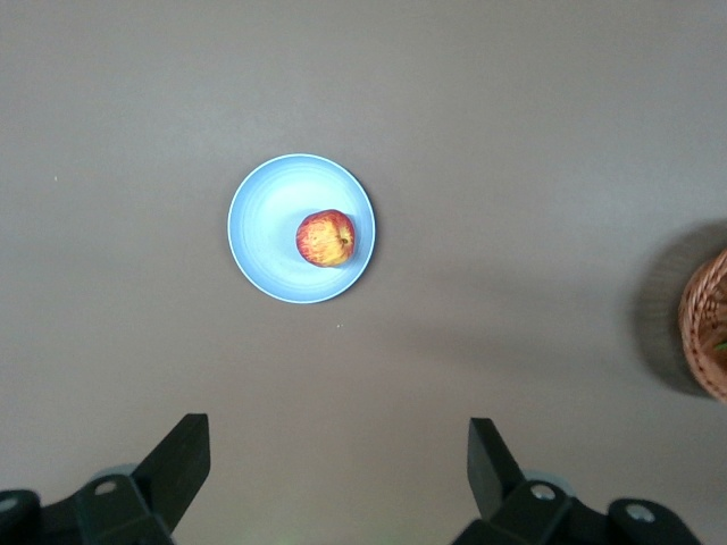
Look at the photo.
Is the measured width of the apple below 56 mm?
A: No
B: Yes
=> A
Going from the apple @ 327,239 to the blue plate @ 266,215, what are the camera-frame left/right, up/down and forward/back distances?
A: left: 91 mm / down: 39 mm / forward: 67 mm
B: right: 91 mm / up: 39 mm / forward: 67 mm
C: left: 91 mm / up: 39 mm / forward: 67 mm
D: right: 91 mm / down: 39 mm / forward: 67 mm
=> C
